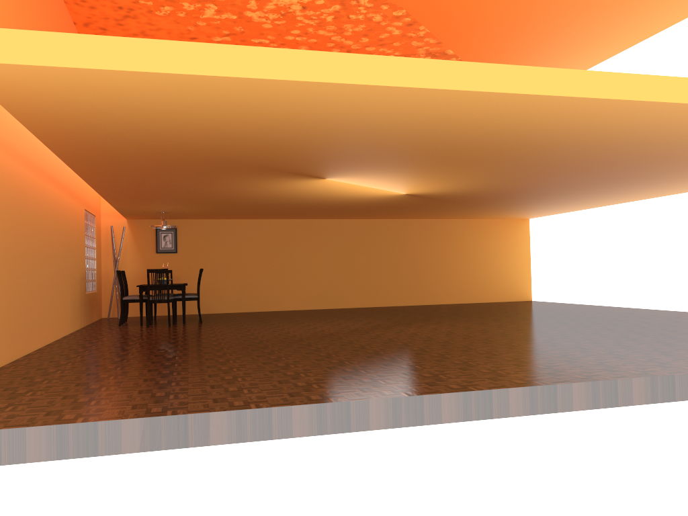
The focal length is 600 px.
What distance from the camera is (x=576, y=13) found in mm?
8260

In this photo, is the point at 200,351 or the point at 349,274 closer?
the point at 200,351

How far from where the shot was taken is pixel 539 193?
8277 mm

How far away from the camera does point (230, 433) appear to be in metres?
3.03

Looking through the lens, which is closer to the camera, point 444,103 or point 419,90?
point 419,90

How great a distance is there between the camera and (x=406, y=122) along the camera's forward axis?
13.5 feet

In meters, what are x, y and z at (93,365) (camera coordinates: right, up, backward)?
(-1.98, -0.85, -4.70)

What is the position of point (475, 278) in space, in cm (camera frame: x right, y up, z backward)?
(268, -42, -1215)

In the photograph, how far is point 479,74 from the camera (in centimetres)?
344

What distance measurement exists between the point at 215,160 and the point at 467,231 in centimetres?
777

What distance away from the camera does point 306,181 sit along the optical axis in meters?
6.62

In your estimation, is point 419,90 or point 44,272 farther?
point 44,272

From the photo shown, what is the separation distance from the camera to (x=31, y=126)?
398cm

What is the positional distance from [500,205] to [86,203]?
647cm

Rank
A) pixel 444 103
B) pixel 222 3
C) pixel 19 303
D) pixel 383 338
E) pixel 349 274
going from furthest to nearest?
1. pixel 349 274
2. pixel 222 3
3. pixel 383 338
4. pixel 19 303
5. pixel 444 103

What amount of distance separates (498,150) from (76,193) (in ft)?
19.1

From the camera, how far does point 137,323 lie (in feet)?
29.3

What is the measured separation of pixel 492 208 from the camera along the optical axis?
1015 cm

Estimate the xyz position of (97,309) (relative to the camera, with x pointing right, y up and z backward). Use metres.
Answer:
(-4.07, -0.85, -9.84)

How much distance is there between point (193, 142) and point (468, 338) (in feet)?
10.5

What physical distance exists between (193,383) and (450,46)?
7.39 metres

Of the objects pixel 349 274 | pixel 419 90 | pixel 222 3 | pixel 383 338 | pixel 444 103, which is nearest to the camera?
pixel 419 90

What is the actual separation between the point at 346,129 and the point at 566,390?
2270mm
